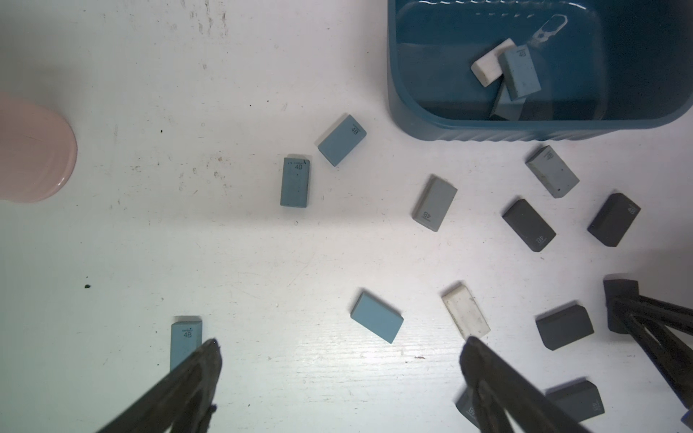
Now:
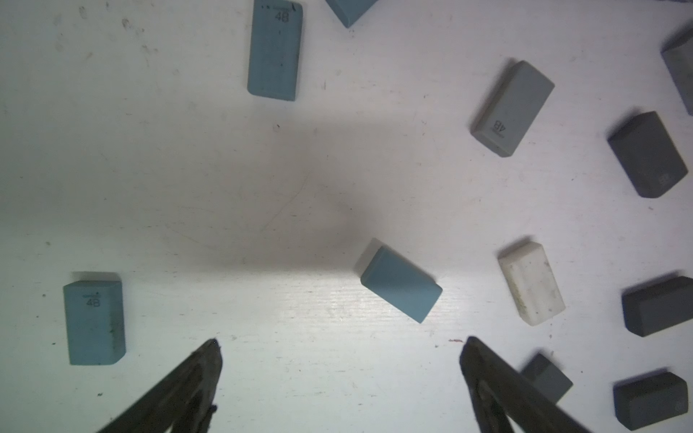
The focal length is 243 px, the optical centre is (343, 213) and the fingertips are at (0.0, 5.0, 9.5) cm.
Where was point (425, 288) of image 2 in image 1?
[393, 319]
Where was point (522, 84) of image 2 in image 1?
[437, 190]
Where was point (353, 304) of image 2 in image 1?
[347, 332]
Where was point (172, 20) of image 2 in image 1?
[240, 170]
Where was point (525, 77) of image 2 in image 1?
[438, 186]
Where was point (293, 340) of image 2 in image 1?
[307, 359]
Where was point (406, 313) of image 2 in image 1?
[382, 337]
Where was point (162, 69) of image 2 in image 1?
[233, 195]
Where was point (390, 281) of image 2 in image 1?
[369, 315]
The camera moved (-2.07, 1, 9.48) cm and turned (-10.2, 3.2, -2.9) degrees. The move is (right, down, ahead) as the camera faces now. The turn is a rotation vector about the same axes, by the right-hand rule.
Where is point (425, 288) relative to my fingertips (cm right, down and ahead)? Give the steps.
Match in image 1: (393, 319)
Lens distortion: small
Corrected for the turn = (393, 319) rotated by (10.2, -3.2, 2.9) degrees = (372, 272)
Parallax in x = 372 - 425 = -53 px
Pixels from centre = 372 - 343 = 29 px
Depth = (focal length * move right - pixels from centre * move ahead) / parallax = (243 * (-2.07) - 29 * 9.48) / (-53) = (-503.01 - 274.92) / (-53) = -777.93 / (-53) = 14.7 cm
Right of the camera ~ 5.0 cm
Down from the camera ~ 4.3 cm
From the fingertips = (right, down, depth) - fingertips = (5.0, 4.3, 14.7) - (0.0, 5.0, 9.5) = (5.0, -0.7, 5.2) cm
Between the fingers? no
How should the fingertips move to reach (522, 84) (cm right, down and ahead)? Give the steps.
Match in image 1: (437, 190)
Lens distortion: small
Corrected for the turn = (437, 190) rotated by (10.2, -3.2, 2.9) degrees = (427, 151)
Parallax in x = 427 - 522 = -95 px
Pixels from centre = 427 - 343 = 84 px
Depth = (focal length * move right - pixels from centre * move ahead) / parallax = (243 * (-2.07) - 84 * 9.48) / (-95) = (-503.01 - 796.32) / (-95) = -1299.33 / (-95) = 13.7 cm
Right of the camera ~ 10.1 cm
Down from the camera ~ -6.8 cm
From the fingertips = (right, down, depth) - fingertips = (10.1, -6.8, 13.7) - (0.0, 5.0, 9.5) = (10.1, -11.8, 4.2) cm
Between the fingers? no
